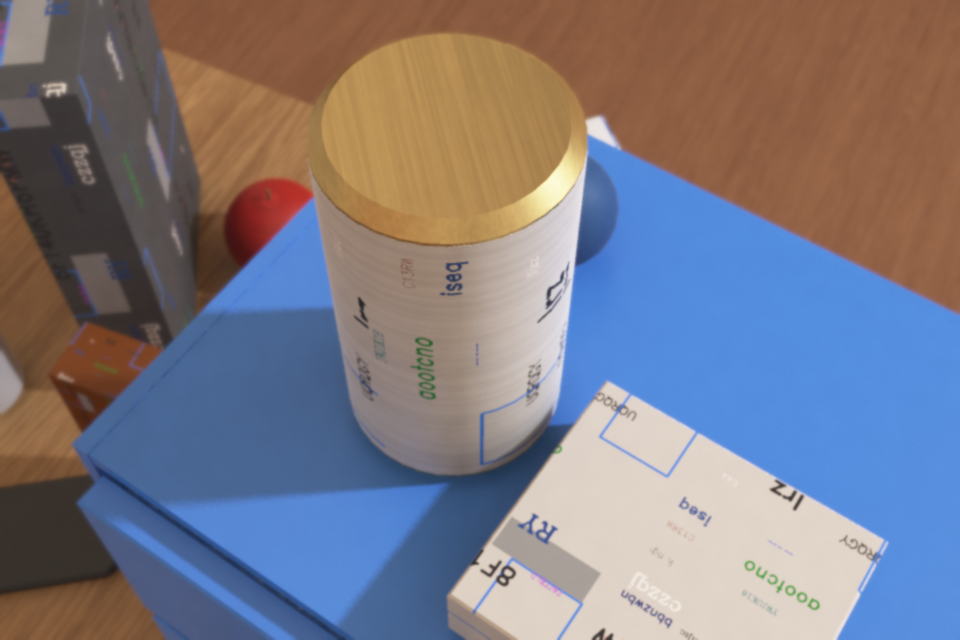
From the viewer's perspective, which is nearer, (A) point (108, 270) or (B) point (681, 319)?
(B) point (681, 319)

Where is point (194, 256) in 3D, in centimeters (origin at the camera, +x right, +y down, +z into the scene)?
(-21.8, -4.8, 90.1)

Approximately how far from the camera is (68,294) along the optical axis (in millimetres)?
744

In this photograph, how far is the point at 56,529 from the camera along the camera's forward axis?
78.1 centimetres

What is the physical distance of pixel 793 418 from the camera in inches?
14.52

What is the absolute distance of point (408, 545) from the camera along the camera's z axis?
0.345 metres

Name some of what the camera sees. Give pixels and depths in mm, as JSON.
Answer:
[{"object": "can", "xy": [450, 243], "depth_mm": 258}]

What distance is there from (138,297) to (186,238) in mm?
129

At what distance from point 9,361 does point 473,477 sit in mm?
566

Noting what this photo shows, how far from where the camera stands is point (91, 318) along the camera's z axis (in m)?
0.768

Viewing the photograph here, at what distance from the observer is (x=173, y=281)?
0.813 m

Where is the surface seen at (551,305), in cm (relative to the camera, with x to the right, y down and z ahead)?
(1.8, -0.4, 30.0)

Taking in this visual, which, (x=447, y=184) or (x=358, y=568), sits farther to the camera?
(x=358, y=568)

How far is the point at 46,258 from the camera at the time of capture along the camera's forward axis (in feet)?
2.336

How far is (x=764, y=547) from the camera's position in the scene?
31.7 centimetres

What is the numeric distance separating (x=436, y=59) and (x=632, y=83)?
5.451 feet

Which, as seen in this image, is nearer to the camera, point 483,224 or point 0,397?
point 483,224

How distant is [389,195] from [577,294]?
0.145 meters
